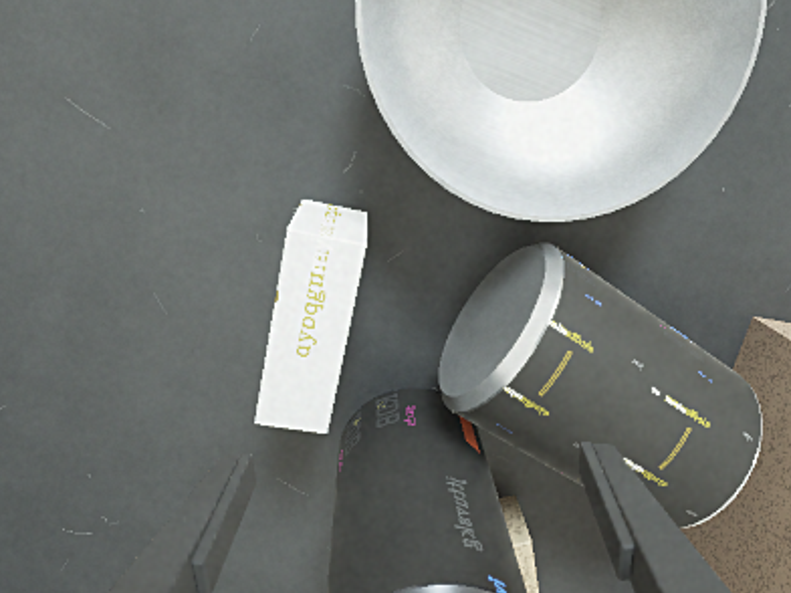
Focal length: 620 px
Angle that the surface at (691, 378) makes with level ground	49°
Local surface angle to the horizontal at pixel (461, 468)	90°
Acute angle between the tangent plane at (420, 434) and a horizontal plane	90°
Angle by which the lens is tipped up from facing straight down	20°
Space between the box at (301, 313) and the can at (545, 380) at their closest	4.0 cm
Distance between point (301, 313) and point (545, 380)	8.6 cm
